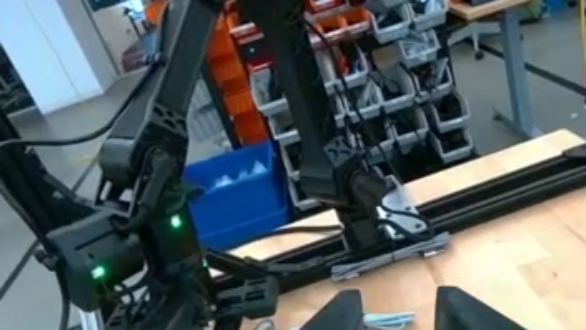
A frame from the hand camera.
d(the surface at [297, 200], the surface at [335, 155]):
1771 mm
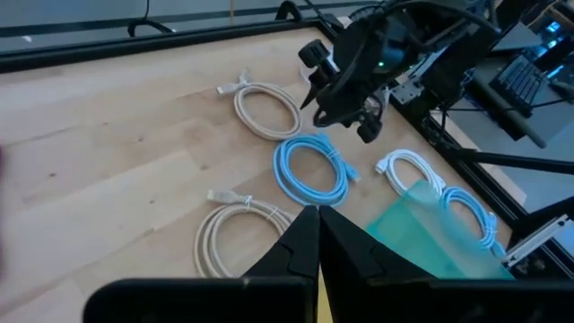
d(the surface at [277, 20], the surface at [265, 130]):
364 mm
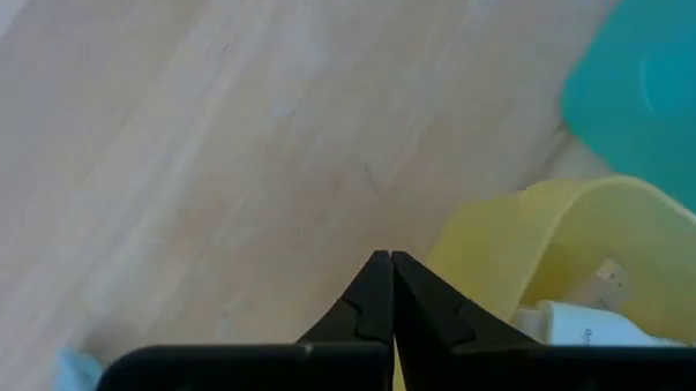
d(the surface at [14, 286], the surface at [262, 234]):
83 mm
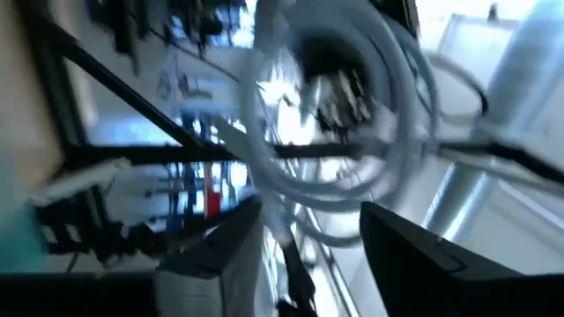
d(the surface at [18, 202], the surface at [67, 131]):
158 mm
